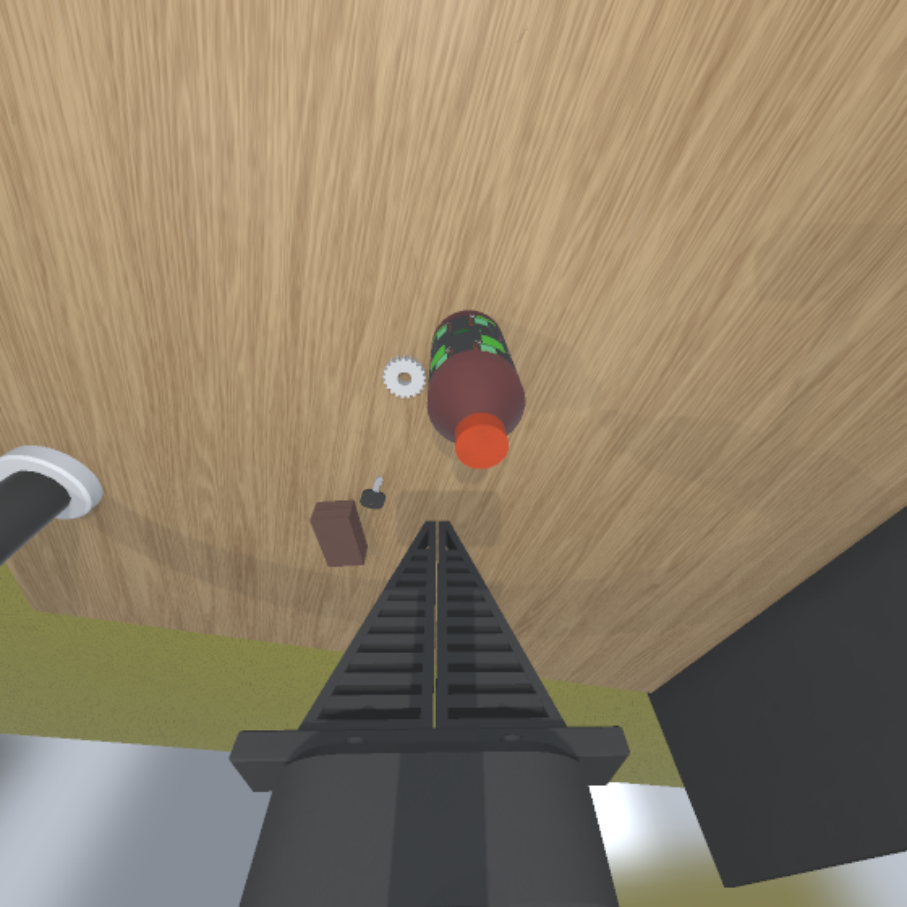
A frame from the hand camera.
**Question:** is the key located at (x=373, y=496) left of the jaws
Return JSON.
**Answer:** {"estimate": true}

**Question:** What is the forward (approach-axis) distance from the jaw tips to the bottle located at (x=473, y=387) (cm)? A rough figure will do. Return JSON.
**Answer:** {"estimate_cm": 9}

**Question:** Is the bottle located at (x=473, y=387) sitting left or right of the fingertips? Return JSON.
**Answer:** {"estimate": "right"}

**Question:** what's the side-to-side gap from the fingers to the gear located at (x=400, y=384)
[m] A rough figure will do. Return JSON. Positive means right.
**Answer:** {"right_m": -0.04}

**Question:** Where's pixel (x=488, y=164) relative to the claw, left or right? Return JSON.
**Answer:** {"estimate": "right"}

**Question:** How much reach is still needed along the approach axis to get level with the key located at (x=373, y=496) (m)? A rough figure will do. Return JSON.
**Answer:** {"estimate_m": 0.22}

